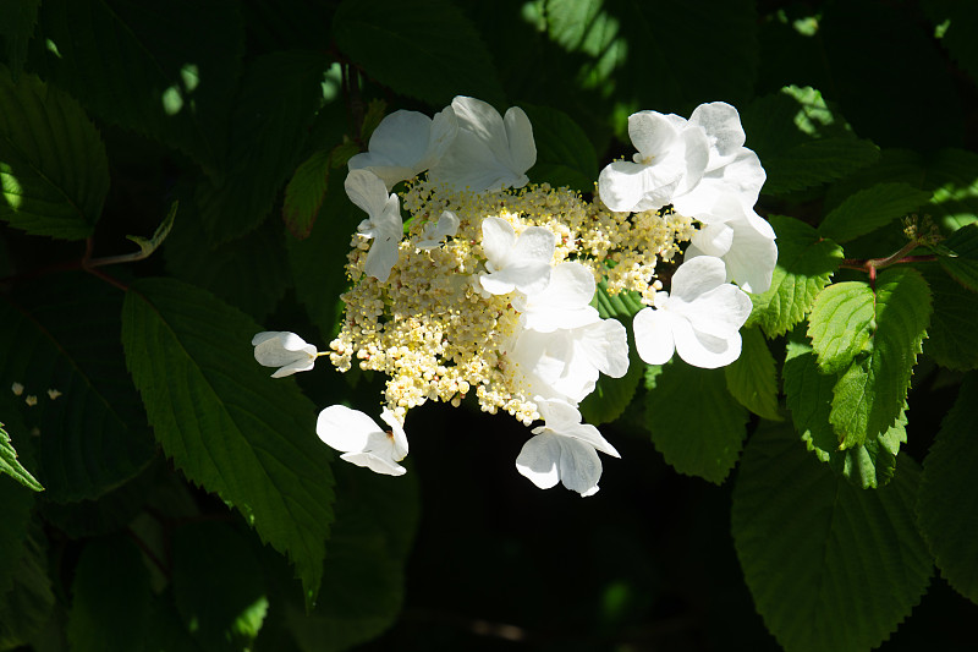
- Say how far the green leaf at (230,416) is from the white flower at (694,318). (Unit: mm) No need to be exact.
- roughly 109 mm
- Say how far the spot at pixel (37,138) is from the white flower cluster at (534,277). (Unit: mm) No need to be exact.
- roughly 137 mm
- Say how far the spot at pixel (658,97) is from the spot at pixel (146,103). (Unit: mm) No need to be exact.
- roughly 119 mm
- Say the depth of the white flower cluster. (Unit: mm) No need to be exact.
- It's roughly 222 mm from the lens.
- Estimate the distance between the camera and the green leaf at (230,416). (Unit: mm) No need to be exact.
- It's about 286 mm away.
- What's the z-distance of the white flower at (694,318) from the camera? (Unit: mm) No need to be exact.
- Maybe 238 mm.
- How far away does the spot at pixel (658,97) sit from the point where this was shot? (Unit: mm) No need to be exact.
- 305 mm from the camera.
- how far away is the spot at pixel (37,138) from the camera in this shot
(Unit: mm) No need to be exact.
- Looks like 295 mm.
